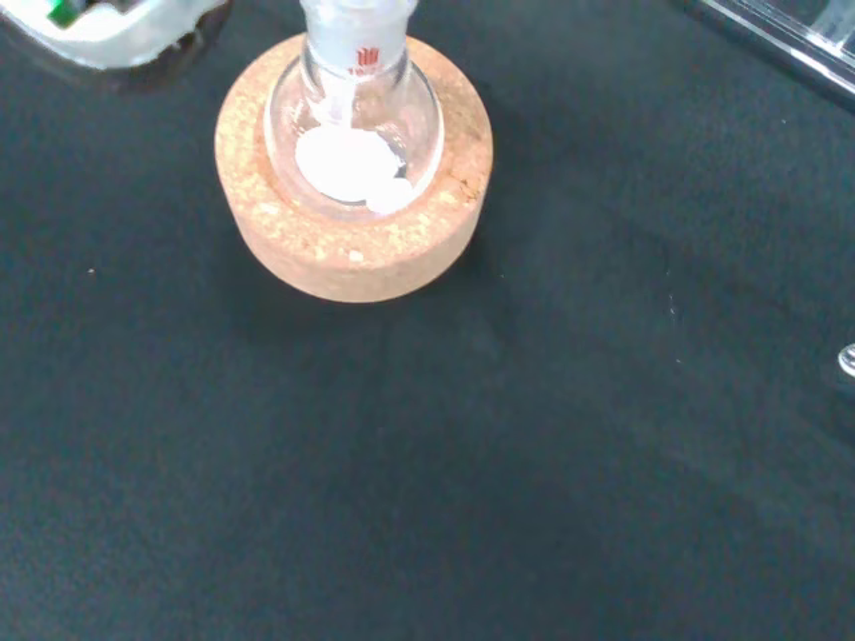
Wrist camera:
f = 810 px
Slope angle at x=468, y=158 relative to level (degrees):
10
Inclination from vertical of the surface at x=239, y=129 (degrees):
75
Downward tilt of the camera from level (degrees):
70
